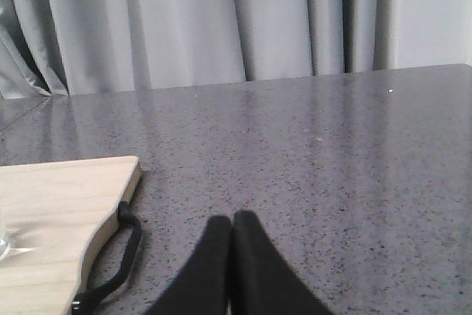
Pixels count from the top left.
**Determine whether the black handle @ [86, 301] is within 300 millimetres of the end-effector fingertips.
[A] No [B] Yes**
B

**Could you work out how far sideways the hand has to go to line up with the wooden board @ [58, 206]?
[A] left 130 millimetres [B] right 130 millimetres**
A

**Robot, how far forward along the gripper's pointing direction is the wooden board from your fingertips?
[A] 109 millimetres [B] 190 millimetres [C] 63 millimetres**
B

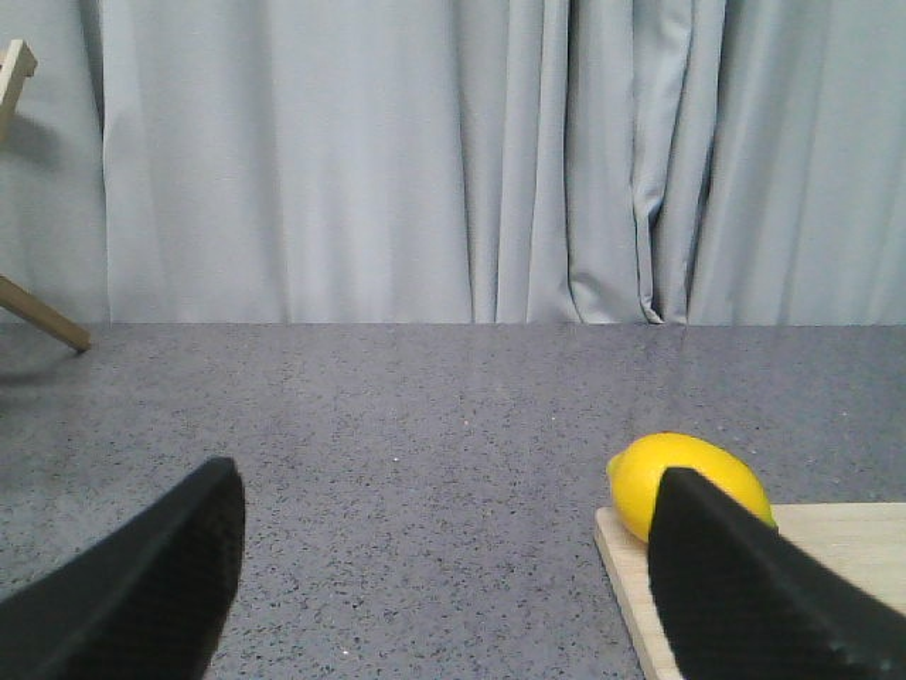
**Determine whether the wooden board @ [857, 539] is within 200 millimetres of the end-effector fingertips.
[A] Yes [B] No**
B

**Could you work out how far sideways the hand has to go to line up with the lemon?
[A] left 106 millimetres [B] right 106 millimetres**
B

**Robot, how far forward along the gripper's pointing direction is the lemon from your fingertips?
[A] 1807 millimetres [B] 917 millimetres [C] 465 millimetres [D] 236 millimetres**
D

